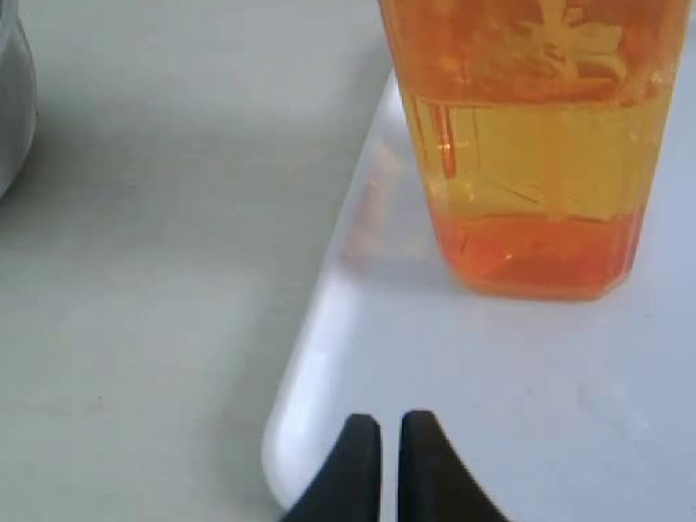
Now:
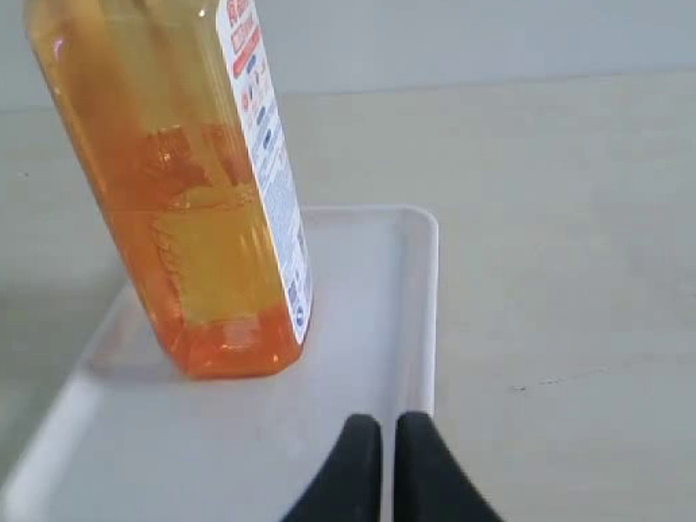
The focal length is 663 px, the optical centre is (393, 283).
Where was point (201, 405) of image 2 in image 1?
[490, 335]
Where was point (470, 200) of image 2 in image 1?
out of view
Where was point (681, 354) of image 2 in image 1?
out of view
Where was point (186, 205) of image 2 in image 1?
[542, 91]
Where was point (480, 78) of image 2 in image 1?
out of view
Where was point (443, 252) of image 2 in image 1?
out of view
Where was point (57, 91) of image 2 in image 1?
out of view
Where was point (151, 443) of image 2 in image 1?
[432, 382]
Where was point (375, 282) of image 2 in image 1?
out of view
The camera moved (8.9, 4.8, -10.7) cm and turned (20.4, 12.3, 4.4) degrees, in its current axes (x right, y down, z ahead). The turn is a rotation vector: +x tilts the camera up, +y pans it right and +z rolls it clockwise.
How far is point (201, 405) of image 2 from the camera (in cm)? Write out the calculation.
In image 1: (490, 335)
Lens distortion: small
Corrected for the turn = (490, 335) rotated by (-20.4, -12.3, -4.4) degrees = (362, 587)
Disparity in y = 587 - 405 = 182 px
Pixels from centre = 587 - 283 = 304 px
Depth = (focal length · move down - pixels from centre · move ahead) / disparity = (663 · 4.8 - 304 · (-10.7)) / 182 = (3182.4 - (-3252.8)) / 182 = 6435.2 / 182 = 35.4 cm
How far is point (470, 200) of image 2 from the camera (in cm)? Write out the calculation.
In image 1: out of view, so can't triangulate
Depth by eye ≈ 48.9 cm
